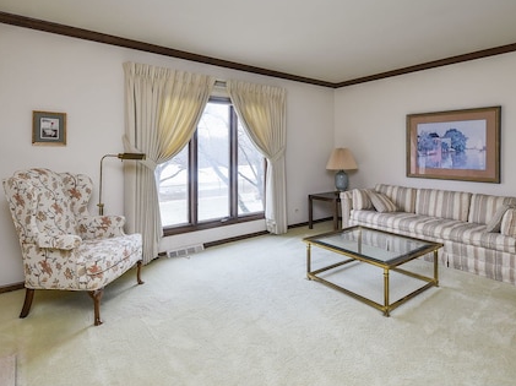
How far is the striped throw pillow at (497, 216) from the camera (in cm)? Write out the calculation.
Edge pixels: (505, 203), (491, 232)
Actual span ~ 33.7 cm
Span in the image = sqrt((505 - 491)**2 + (232 - 203)**2) = 32 px
Focal length ~ 330 px
Depth = focal length * actual span / span in the image = 330 * 33.7 / 32 = 347.5 cm
